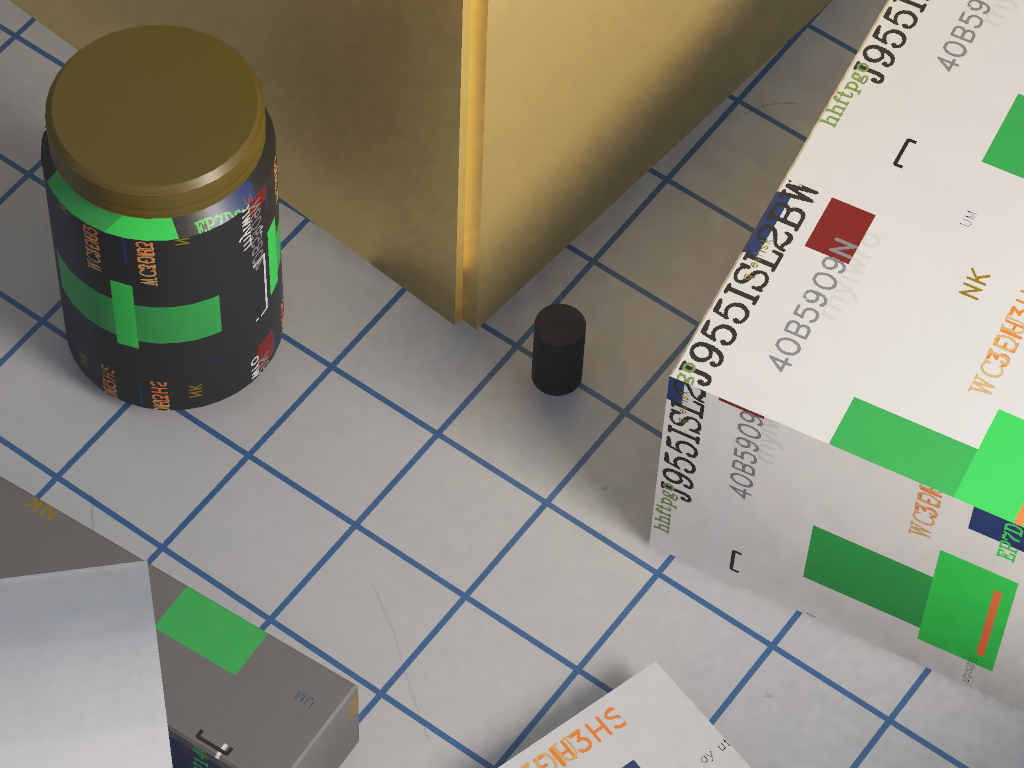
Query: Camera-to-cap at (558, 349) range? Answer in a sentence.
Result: The camera is separated from the cap at (558, 349) by 1056 mm.
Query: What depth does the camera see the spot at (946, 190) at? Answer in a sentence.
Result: In this image, the depth of the spot at (946, 190) is roughly 1008 mm.
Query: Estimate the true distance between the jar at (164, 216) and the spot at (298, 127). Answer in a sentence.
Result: The actual distance between the jar at (164, 216) and the spot at (298, 127) is close to 105 mm.
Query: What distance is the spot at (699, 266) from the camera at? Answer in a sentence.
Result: The distance from the camera to the spot at (699, 266) is 1108 mm.
